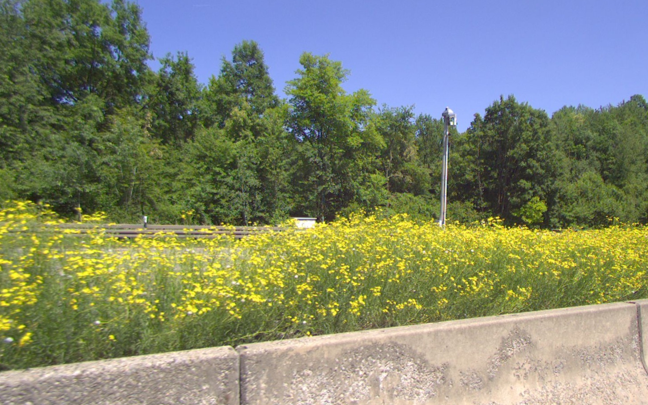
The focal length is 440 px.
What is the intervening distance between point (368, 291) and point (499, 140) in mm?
39462

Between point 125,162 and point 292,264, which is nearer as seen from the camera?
point 292,264

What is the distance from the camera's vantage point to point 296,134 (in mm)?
36696

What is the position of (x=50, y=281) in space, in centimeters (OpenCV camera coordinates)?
(-144, 41, 245)

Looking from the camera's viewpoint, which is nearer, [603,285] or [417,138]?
[603,285]

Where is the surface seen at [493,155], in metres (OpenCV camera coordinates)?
(16.21, -4.33, 41.20)

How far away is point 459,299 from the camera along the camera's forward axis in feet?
10.5

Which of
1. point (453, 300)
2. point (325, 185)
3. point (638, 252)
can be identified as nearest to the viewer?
point (453, 300)

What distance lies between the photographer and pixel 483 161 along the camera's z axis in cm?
4102

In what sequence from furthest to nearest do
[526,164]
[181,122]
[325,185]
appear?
[181,122] → [526,164] → [325,185]

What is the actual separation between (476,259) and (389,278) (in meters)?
0.88

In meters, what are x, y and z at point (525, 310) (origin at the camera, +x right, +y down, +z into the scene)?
(1.79, 0.92, 3.74)

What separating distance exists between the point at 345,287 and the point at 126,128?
26.2 meters

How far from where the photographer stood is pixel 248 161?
32.6 metres

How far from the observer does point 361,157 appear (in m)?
36.1

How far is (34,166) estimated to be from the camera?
86.2 ft

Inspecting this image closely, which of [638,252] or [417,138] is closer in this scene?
[638,252]

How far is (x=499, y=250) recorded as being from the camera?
359cm

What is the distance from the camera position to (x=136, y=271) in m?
2.60

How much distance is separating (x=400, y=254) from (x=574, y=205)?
38498 millimetres

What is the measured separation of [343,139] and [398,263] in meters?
31.6

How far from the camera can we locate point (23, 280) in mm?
2432

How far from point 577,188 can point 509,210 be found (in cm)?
933
